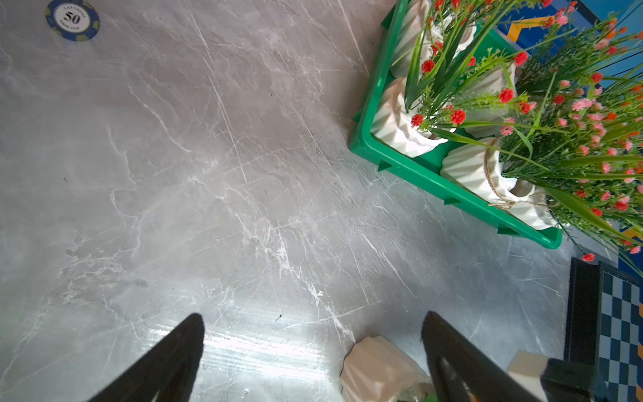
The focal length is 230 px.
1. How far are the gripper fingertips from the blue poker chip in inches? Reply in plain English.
The Euclidean distance from the gripper fingertips to the blue poker chip is 13.6 in.
